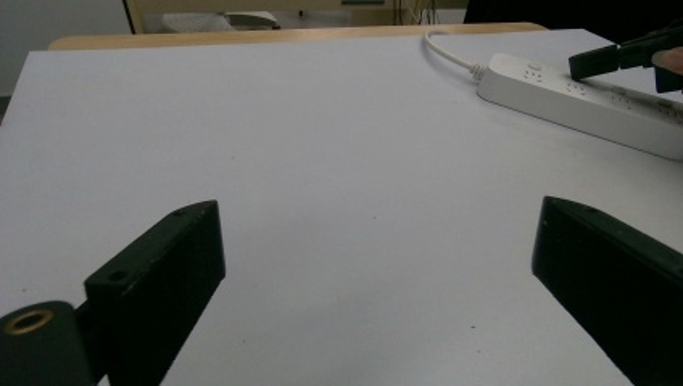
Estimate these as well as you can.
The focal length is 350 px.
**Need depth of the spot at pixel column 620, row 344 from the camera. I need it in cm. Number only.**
6.9

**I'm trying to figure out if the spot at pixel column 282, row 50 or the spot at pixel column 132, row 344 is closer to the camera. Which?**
spot at pixel column 132, row 344

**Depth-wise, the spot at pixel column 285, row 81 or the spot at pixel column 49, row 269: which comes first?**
spot at pixel column 49, row 269

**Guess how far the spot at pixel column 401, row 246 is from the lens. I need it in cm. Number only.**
21.3

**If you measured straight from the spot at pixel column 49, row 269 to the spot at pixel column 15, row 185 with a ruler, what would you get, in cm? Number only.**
7.8

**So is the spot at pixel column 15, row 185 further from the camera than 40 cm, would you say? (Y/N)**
N

